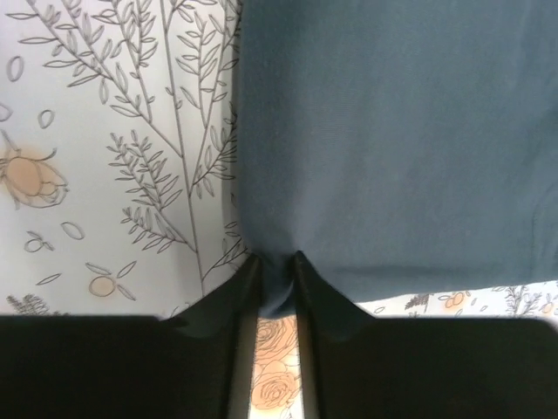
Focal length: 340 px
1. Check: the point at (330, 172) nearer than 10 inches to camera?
Yes.
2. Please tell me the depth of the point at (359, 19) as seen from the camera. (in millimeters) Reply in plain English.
The camera sees the point at (359, 19) at a depth of 123 millimeters.
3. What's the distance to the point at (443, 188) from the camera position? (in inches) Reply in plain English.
Along the camera's viewing axis, the point at (443, 188) is 6 inches out.
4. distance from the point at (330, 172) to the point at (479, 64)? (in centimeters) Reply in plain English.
Measured in 3D, the distance from the point at (330, 172) to the point at (479, 64) is 8 centimeters.
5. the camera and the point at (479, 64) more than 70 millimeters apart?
Yes.
